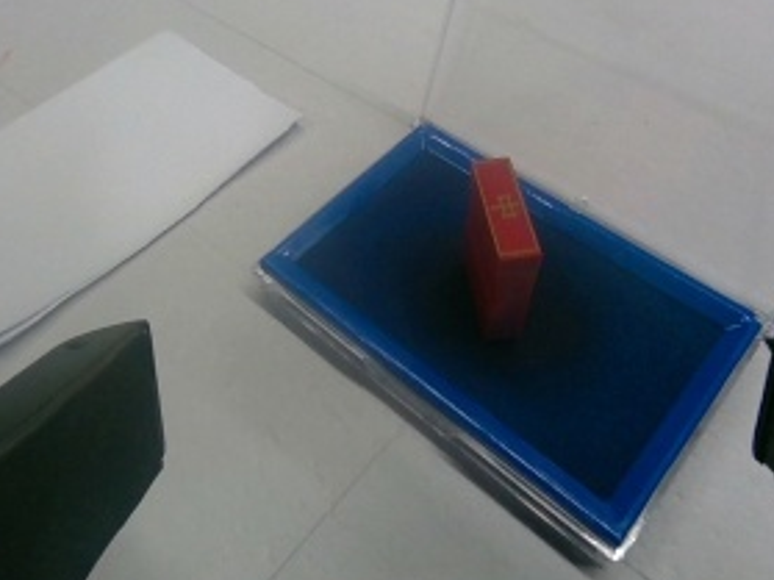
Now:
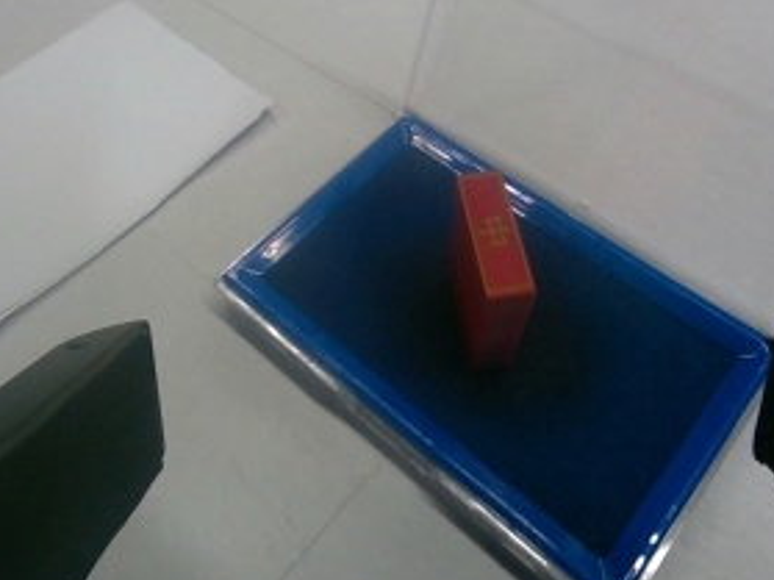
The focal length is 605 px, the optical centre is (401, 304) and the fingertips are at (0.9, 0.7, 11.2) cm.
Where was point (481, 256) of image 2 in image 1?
[494, 226]
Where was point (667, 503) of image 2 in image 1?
[662, 454]
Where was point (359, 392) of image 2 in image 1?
[383, 360]
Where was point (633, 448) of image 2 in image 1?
[631, 406]
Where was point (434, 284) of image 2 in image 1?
[450, 267]
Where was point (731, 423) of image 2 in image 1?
[717, 385]
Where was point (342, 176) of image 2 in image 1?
[366, 176]
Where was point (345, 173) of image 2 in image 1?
[368, 174]
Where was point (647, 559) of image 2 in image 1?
[645, 502]
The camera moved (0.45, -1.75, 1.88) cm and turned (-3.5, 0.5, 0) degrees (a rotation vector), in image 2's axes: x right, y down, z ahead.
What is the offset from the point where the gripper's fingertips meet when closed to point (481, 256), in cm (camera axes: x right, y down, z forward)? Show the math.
Same point in image 1: (494, 226)
Lens distortion: small
With the camera's turn undone = (494, 226) rotated by (3.5, -0.5, 0) degrees = (489, 188)
Shift in y = 188 − 256 = -68 px
Pixels from centre = 188 − 304 = -116 px
Depth = (focal length × move down − pixels from centre × move ahead) / shift = (605 × (-1.75) − (-116) × 1.88) / (-68) = (-1058.75 − (-218.08)) / (-68) = -840.67 / (-68) = 12.4 cm
Right of the camera = (x − centre x) × depth / focal length = (481 − 401) × 12.4 / 605 = 1.6 cm
Down from the camera = (y − centre y) × depth / focal length = (256 − 304) × 12.4 / 605 = -1.0 cm
Offset = (right, down, depth) − fingertips = (1.6, -1.0, 12.4) − (0.9, 0.7, 11.2) = (0.7, -1.7, 1.2) cm
If I closed now, would that point be between the fingertips? no
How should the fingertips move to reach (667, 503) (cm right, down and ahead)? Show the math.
Same point in image 1: (662, 454)
Lens distortion: small
With the camera's turn undone = (662, 454) rotated by (3.5, -0.5, 0) degrees = (652, 415)
Shift in y = 415 − 503 = -88 px
Pixels from centre = 415 − 304 = 111 px
Depth = (focal length × move down − pixels from centre × move ahead) / shift = (605 × (-1.75) − 111 × 1.88) / (-88) = (-1058.75 − 208.68) / (-88) = -1267.43 / (-88) = 14.4 cm
Right of the camera = (x − centre x) × depth / focal length = (667 − 401) × 14.4 / 605 = 6.3 cm
Down from the camera = (y − centre y) × depth / focal length = (503 − 304) × 14.4 / 605 = 4.7 cm
Offset = (right, down, depth) − fingertips = (6.3, 4.7, 14.4) − (0.9, 0.7, 11.2) = (5.4, 4.0, 3.2) cm
If I closed now, would that point be between the fingertips? no
